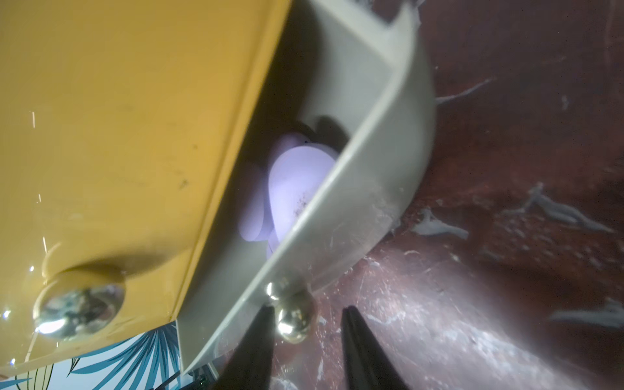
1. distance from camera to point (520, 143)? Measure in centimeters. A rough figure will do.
The depth is 9 centimeters.
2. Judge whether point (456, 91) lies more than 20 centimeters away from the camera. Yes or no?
no
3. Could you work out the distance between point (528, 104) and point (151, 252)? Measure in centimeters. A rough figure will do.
That's roughly 16 centimeters.
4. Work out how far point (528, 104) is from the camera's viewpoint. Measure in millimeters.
Around 88 millimeters.
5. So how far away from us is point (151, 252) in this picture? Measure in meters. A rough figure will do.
Roughly 0.09 meters from the viewpoint.
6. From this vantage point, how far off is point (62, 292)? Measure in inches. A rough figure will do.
About 3 inches from the camera.
